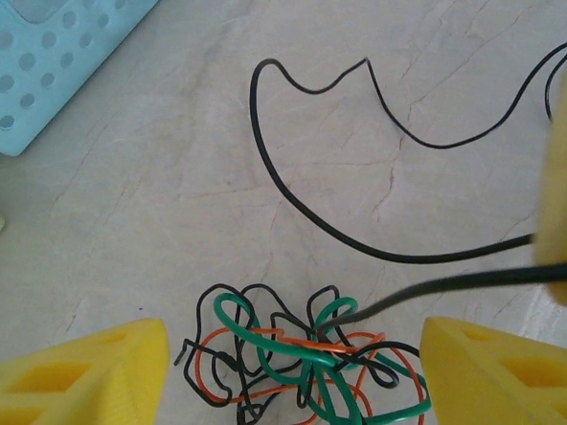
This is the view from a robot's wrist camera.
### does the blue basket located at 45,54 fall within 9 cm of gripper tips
No

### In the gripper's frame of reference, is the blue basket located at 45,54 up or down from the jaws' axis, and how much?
5.5 cm up

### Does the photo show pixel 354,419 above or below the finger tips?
Below

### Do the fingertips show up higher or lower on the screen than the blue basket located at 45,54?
Lower

